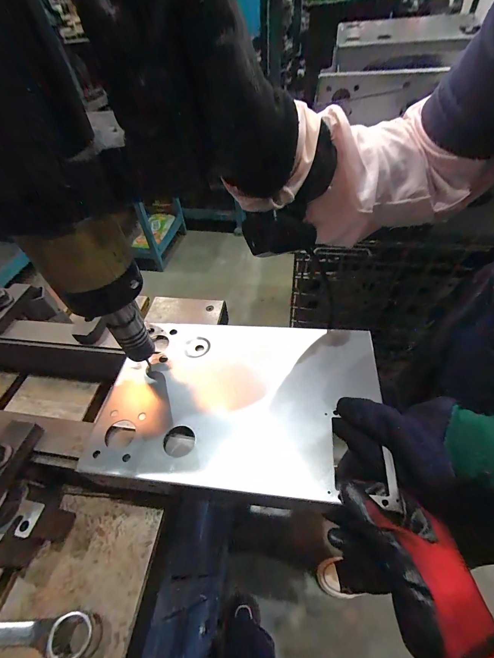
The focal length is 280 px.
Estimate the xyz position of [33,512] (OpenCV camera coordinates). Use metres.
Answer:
(-0.215, 0.187, 0.264)

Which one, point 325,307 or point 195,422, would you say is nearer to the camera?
point 195,422

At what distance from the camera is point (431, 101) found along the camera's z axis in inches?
11.04

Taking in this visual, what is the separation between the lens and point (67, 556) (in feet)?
0.945

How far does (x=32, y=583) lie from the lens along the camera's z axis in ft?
0.884

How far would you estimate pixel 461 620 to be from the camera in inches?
6.53

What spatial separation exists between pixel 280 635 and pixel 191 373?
3.133ft

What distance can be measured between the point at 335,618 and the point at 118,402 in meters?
1.031

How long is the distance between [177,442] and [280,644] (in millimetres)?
935

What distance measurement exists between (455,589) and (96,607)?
0.321m

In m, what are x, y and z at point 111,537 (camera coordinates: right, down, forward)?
(-0.156, 0.241, 0.297)

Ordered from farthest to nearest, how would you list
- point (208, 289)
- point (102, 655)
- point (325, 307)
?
point (208, 289), point (325, 307), point (102, 655)

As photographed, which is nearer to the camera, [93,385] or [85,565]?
[85,565]

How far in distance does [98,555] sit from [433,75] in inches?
32.93

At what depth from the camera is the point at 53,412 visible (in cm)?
40.6

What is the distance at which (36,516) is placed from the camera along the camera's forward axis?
0.262 m

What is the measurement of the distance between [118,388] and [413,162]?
369 millimetres

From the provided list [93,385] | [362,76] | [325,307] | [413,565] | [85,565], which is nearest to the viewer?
[413,565]

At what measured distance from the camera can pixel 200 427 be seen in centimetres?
29.2

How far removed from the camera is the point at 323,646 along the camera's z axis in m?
0.745

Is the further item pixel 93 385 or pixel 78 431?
pixel 93 385

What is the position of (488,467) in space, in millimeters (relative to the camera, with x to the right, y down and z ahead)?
(202, 119, 231)

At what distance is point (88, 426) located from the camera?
30.1 centimetres
